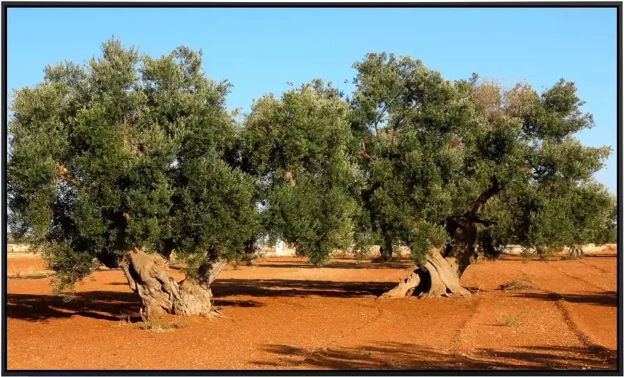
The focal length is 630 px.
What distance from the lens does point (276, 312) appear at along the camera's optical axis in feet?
77.6

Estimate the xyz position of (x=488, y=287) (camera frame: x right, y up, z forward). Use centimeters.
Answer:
(915, -513, 3291)

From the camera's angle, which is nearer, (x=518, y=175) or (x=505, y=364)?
(x=505, y=364)

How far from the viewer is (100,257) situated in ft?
61.1

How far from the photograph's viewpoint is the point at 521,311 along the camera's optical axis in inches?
905

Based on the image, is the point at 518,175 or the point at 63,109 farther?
the point at 518,175

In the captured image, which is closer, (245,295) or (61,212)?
(61,212)

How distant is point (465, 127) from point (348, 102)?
446 cm

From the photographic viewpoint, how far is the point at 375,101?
23.7 m

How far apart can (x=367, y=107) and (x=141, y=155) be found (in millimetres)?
9664

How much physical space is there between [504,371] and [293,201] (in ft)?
27.2

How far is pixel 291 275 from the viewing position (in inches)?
1876

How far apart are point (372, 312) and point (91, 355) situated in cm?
1114

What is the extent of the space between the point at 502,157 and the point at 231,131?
10492 millimetres

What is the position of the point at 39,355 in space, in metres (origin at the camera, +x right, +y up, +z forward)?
(-6.34, -3.87, 14.75)

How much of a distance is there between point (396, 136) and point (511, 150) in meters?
4.16

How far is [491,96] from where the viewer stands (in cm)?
2452

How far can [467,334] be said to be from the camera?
17.6 m

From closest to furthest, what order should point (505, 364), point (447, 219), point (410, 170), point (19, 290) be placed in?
point (505, 364) → point (410, 170) → point (447, 219) → point (19, 290)

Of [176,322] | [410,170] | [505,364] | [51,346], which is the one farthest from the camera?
[410,170]

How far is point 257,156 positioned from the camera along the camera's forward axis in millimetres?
18688

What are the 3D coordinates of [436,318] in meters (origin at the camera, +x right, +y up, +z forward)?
(4.18, -4.34, 21.25)

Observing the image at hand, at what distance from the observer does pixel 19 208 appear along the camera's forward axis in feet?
57.0
